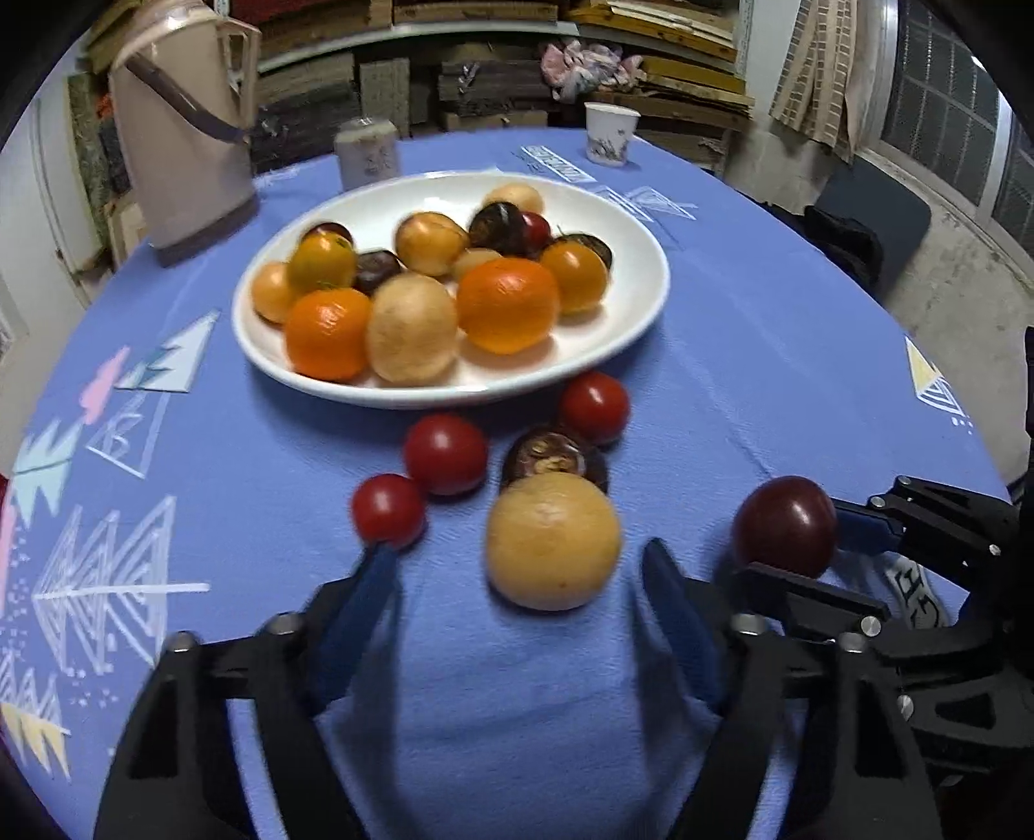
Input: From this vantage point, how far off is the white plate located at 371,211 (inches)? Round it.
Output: About 10 in.
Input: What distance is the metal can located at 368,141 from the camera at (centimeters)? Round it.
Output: About 28 cm.
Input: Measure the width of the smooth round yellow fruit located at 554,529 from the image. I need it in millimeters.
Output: About 38 mm.
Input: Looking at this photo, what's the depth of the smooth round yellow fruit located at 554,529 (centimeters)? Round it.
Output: About 10 cm.
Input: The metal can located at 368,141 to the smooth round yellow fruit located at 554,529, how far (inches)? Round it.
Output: About 15 in.
